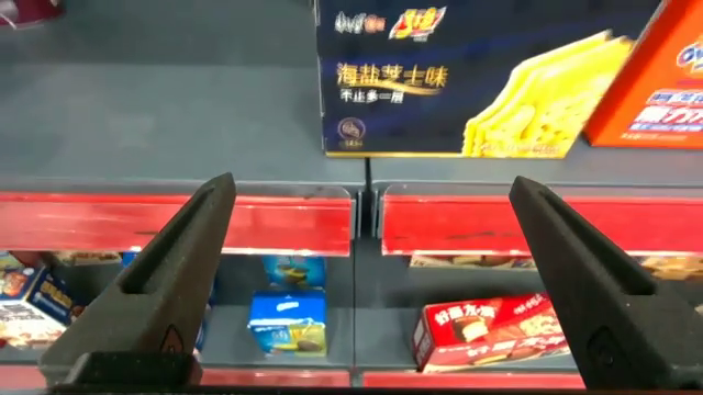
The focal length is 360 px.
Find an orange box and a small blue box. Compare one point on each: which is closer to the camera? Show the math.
Orange box: pixel (648, 114), depth ≈ 22.2 cm
Small blue box: pixel (289, 313), depth ≈ 45.2 cm
Comparison: 22.2 < 45.2
Answer: orange box
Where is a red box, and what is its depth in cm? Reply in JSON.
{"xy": [479, 333], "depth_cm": 45.2}
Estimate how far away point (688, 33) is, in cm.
18.4
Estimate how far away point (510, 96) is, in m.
0.202
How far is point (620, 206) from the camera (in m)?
0.220
